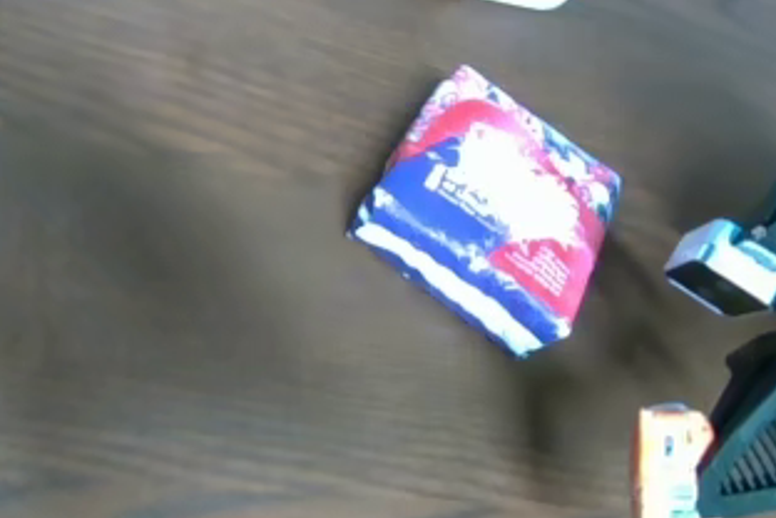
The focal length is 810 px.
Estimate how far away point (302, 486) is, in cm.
41.6
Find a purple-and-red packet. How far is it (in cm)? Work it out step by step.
Position in the image: (488, 202)
Edge pixels: (399, 145), (588, 279)
Size in the image = sqrt((588 - 399)**2 + (279 - 145)**2) = 232 px
Actual size ~ 13.7 cm
Depth = focal length * actual size / size in the image = 810 * 13.7 / 232 = 47.8 cm
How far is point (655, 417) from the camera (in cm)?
35.9
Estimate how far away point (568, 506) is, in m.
0.468
